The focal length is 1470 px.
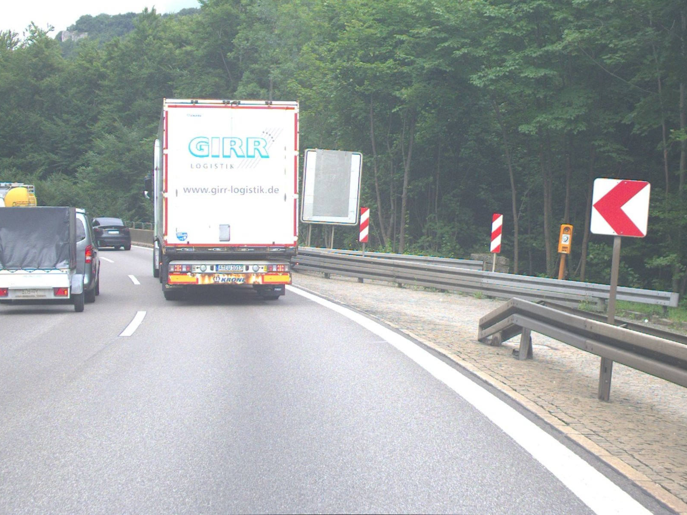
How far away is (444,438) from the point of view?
424 inches

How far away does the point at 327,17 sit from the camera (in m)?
65.4

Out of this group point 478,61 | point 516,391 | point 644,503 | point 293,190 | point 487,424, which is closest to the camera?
point 644,503

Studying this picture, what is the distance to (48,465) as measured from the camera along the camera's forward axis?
943 centimetres

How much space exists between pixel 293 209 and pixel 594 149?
22425 mm

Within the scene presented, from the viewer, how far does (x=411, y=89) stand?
194ft

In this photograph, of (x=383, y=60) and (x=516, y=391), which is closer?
(x=516, y=391)

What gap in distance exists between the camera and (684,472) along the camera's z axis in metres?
9.26

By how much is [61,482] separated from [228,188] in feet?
60.2

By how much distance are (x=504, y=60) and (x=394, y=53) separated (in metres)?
4.11

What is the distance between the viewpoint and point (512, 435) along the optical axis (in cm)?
1085

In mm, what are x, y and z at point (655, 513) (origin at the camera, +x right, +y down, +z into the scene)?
(1687, 1375, 7972)

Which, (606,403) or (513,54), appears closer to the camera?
(606,403)

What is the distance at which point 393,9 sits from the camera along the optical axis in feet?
165

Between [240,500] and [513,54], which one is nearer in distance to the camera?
[240,500]

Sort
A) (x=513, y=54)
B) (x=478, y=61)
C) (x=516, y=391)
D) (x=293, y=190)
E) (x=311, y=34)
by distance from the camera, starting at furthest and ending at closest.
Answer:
(x=311, y=34)
(x=478, y=61)
(x=513, y=54)
(x=293, y=190)
(x=516, y=391)

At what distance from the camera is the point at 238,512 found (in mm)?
7932

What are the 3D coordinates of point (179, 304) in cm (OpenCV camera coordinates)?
(-311, 89, 2793)

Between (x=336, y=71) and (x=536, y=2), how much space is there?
541 inches

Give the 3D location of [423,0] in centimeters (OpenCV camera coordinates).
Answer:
(269, -858, 4937)

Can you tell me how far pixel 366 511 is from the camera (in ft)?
26.0

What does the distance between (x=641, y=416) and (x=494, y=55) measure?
37.2 m

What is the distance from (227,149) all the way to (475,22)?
71.1ft
